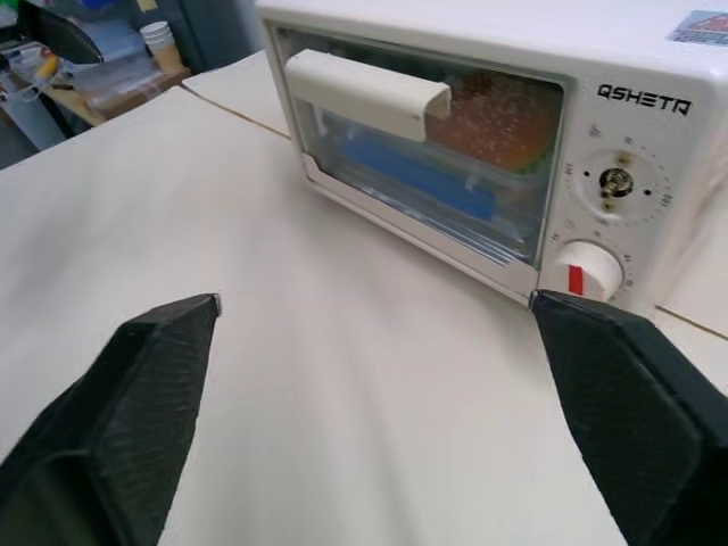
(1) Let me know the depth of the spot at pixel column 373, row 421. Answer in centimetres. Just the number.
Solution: 28.5
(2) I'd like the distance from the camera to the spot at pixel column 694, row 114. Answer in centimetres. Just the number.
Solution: 16.1
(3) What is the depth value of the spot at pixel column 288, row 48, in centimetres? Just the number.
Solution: 34.9
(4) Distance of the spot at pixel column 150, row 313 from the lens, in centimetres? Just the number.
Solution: 8.3
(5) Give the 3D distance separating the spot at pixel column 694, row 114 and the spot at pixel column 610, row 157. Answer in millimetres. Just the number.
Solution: 36
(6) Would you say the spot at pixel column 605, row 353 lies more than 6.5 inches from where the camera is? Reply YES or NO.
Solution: NO
